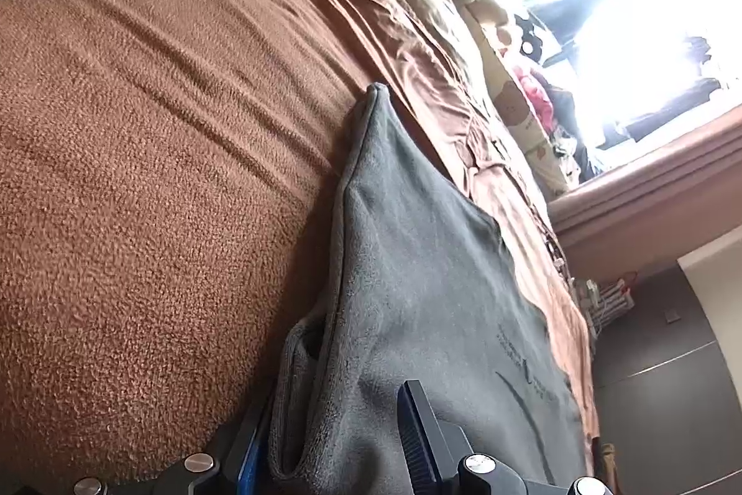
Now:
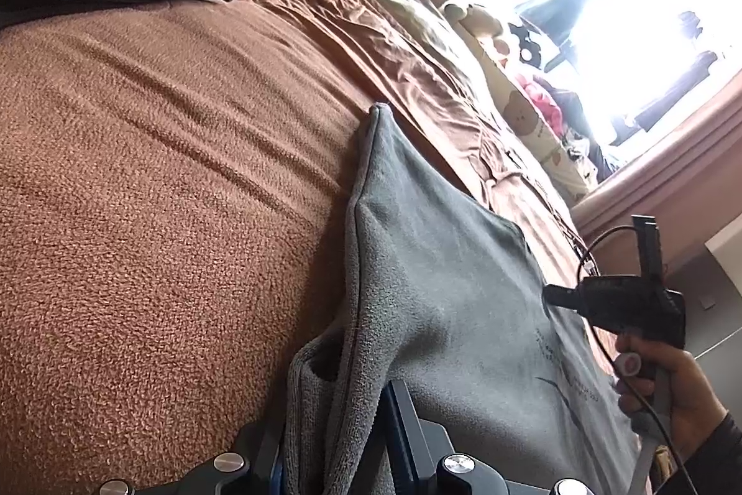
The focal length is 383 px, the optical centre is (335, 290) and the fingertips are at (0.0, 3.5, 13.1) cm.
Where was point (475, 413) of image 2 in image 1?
[442, 404]
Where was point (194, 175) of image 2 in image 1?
[197, 146]
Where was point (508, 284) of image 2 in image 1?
[478, 277]
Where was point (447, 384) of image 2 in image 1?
[420, 373]
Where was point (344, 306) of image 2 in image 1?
[326, 290]
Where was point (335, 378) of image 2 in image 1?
[317, 357]
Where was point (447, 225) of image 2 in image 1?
[427, 213]
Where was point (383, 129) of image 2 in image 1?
[379, 112]
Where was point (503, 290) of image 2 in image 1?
[473, 282]
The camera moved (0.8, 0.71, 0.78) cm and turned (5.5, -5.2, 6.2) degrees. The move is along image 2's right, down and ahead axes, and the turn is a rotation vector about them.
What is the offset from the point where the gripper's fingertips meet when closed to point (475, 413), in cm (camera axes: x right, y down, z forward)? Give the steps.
In image 1: (442, 404)
Lens distortion: too large to triangulate
Depth ≈ 15.4 cm
Right of the camera ≈ 6.2 cm
Down from the camera ≈ 5.4 cm
From the fingertips = (right, down, depth) − fingertips = (6.2, 5.4, 15.4) − (0.0, 3.5, 13.1) = (6.2, 1.9, 2.3) cm
Is that point where the fingertips would close? no
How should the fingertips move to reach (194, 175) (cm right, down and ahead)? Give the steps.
In image 1: (197, 146)
Lens distortion: too large to triangulate
Depth ≈ 13.2 cm
Right of the camera ≈ -5.3 cm
Down from the camera ≈ -4.3 cm
From the fingertips = (right, down, depth) − fingertips = (-5.3, -4.3, 13.2) − (0.0, 3.5, 13.1) = (-5.3, -7.8, 0.1) cm
Is that point where the fingertips would close? no
